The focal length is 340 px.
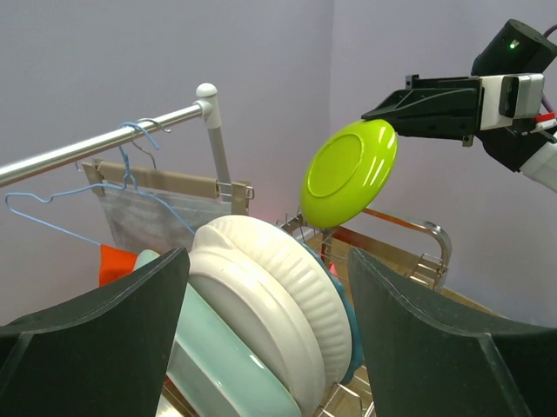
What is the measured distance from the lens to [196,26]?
2.158ft

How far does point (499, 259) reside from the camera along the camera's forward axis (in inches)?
33.34

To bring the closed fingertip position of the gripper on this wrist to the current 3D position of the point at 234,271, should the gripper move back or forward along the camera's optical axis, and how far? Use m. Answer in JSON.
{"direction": "forward", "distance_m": 0.126}

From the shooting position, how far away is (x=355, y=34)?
883mm

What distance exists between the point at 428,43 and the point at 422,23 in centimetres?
4.7

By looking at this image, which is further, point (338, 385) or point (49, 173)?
point (49, 173)

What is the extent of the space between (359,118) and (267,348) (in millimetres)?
841

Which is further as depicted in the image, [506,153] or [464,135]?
[506,153]

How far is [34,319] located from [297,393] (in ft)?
0.763

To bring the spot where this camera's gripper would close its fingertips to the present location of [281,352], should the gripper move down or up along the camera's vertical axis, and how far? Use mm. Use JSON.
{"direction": "down", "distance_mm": 87}

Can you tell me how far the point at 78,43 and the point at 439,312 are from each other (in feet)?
2.133

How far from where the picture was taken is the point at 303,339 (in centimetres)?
25.9

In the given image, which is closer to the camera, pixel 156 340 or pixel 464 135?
pixel 156 340

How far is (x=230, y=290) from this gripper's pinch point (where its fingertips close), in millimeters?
137

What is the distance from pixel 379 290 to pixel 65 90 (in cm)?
62.5

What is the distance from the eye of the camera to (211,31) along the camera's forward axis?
0.683 meters

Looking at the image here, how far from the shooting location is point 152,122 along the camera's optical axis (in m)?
0.438

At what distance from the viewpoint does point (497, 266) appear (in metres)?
0.857

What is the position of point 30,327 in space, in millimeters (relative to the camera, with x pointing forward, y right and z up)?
(65, -49, -22)

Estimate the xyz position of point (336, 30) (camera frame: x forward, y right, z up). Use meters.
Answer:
(0.916, 0.150, 0.493)

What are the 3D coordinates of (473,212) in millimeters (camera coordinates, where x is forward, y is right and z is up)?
(847, 481, 1)

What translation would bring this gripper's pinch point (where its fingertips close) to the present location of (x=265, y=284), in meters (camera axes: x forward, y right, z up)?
(0.119, -0.005, -0.038)

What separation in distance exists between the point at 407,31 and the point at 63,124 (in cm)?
75.3

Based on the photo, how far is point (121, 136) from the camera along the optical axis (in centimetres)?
40.9

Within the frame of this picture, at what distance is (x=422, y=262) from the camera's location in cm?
48.6

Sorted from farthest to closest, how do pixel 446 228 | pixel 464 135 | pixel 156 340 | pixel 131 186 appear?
pixel 446 228
pixel 131 186
pixel 464 135
pixel 156 340

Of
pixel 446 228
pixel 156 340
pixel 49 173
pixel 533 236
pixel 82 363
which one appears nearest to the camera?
pixel 82 363
